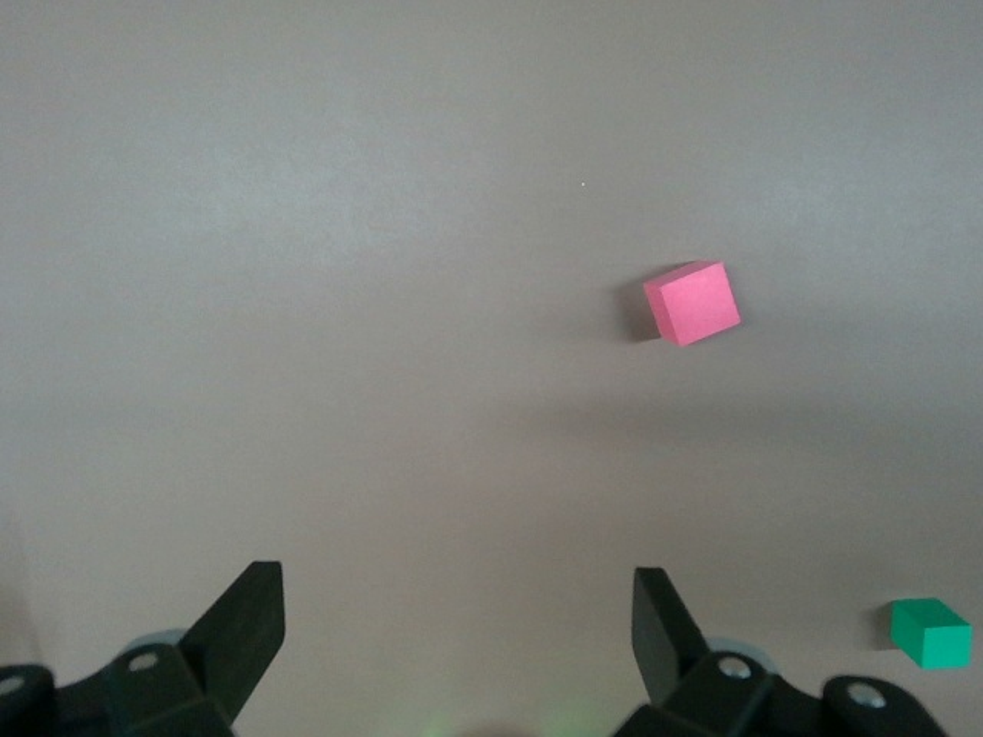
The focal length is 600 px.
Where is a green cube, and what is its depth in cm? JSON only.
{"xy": [930, 630], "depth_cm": 61.4}
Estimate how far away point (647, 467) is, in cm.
63.0
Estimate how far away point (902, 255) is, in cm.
58.5
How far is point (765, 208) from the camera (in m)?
0.576
